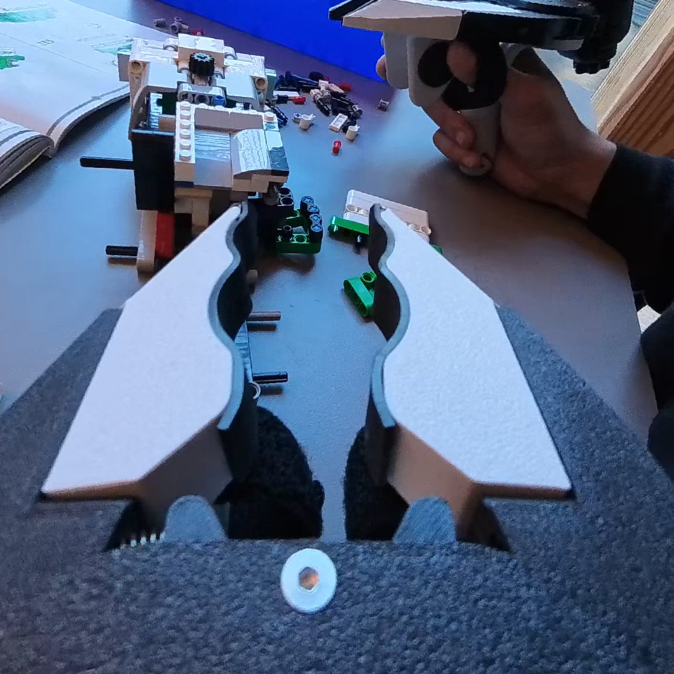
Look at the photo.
please estimate depth for pixel (98,392)
Answer in millimetres. Answer: about 77 mm
I want to know how far pixel (315,52) is from the camera. Answer in millimetres. Answer: about 399 mm
Where along the depth axis is pixel (534,486), counting from the camera? Answer in millimetres. Answer: about 69 mm
